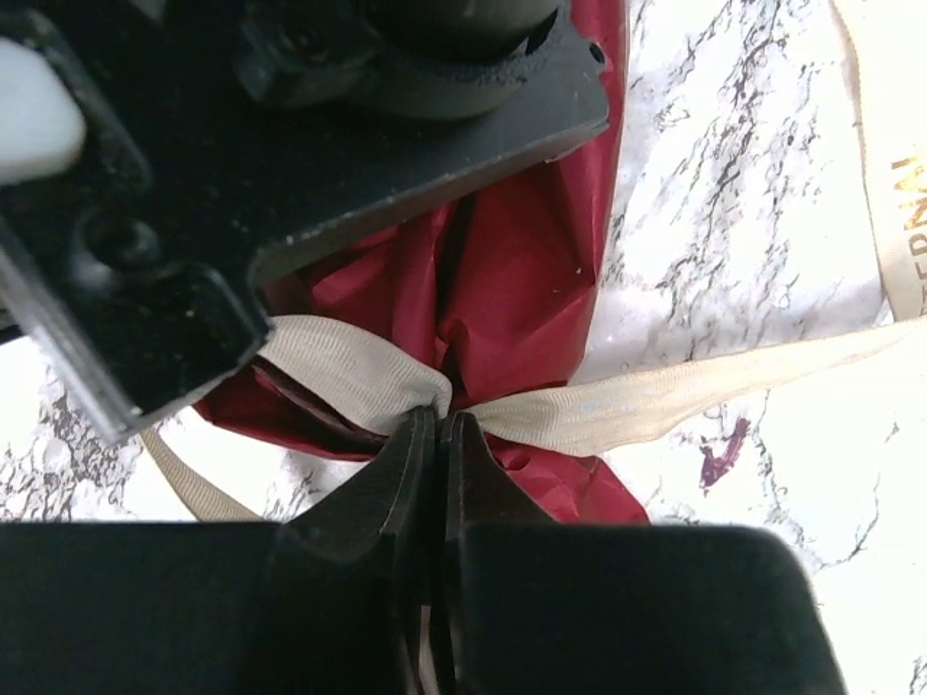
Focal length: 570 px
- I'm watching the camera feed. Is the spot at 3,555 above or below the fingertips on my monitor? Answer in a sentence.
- In the frame, the spot at 3,555 is below the fingertips.
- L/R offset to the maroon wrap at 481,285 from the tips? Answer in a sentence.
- The left-right offset of the maroon wrap at 481,285 with respect to the end effector is 0.4 in to the right.
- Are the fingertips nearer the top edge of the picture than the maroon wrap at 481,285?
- No.
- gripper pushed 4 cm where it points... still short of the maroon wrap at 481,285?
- No.
